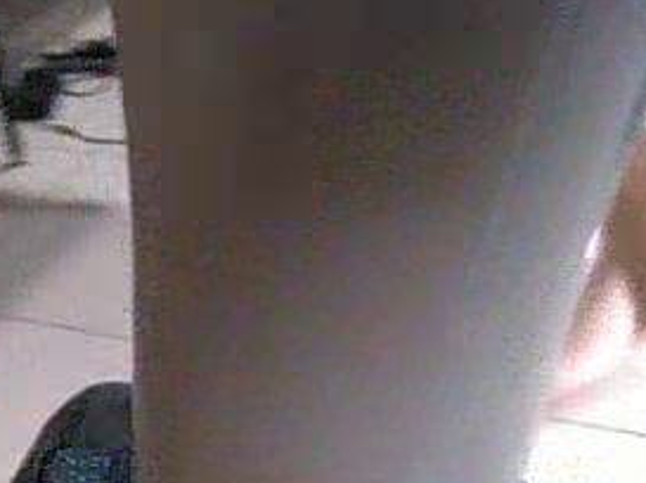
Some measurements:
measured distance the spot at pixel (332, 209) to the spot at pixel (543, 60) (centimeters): 1.3
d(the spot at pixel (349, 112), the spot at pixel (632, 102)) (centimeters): 1.7
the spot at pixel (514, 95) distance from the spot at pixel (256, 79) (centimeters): 1.3
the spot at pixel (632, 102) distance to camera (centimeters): 5.9
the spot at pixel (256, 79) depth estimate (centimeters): 5.3
